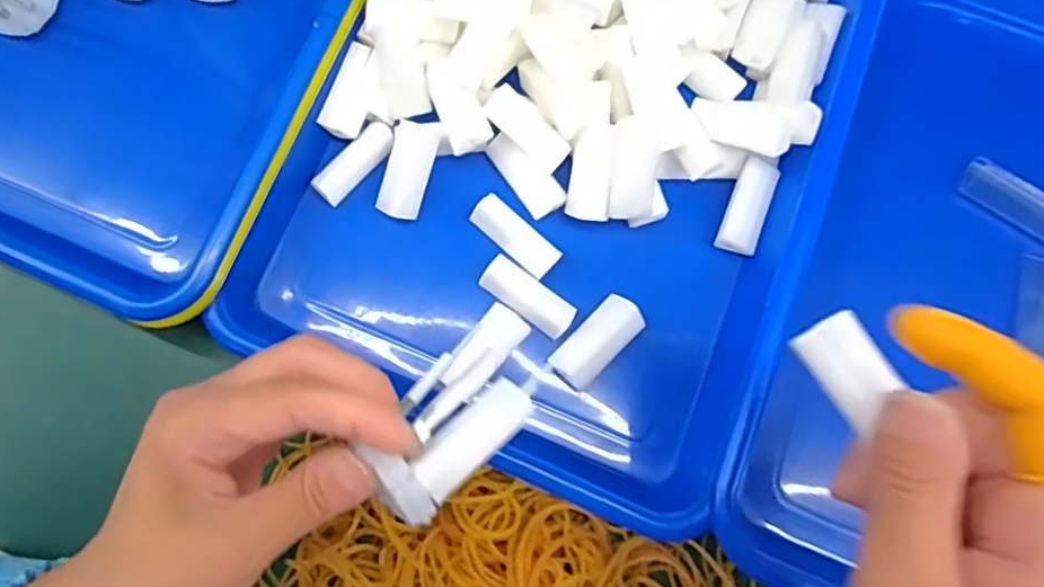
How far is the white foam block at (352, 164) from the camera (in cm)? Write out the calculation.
Opposite edges: (320, 197), (390, 126)
True span ~ 5.0 cm
Span in pixels = sqrt((390 - 320)**2 + (197 - 126)**2) = 100 px
Focal length ~ 700 px
Depth = focal length * true span / span in pixels = 700 * 5.0 / 100 = 35.0 cm
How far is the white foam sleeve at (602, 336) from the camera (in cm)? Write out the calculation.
Opposite edges: (634, 303), (561, 378)
True span ~ 4.8 cm
Span in pixels = sqrt((634 - 561)**2 + (378 - 303)**2) = 105 px
Depth = focal length * true span / span in pixels = 700 * 4.8 / 105 = 32.0 cm
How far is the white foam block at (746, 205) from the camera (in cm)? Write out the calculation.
Opposite edges: (763, 157), (732, 253)
True span ~ 4.9 cm
Span in pixels = sqrt((763 - 732)**2 + (253 - 157)**2) = 101 px
Depth = focal length * true span / span in pixels = 700 * 4.9 / 101 = 34.0 cm
